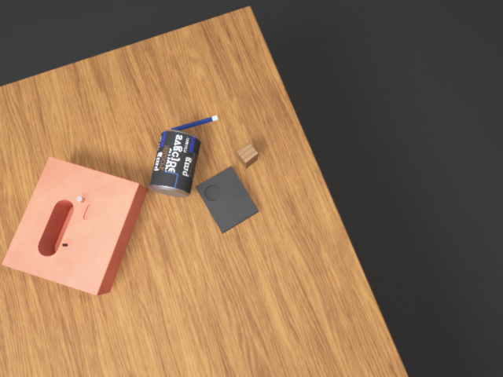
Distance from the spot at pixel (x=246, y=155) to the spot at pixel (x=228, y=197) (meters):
0.086
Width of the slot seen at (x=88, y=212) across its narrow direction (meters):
0.011
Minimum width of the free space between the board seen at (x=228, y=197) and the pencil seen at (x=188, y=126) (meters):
0.102
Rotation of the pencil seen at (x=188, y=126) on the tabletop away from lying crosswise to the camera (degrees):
17
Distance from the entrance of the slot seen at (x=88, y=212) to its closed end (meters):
0.003
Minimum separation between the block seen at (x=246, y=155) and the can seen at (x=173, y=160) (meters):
0.070
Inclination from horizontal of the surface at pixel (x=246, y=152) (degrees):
0
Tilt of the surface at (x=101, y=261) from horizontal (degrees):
0
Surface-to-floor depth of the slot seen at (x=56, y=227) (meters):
0.051
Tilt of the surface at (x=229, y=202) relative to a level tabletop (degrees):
0
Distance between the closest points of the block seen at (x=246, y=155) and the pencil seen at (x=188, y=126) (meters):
0.086
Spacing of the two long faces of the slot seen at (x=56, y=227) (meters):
0.036
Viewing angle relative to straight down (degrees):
12
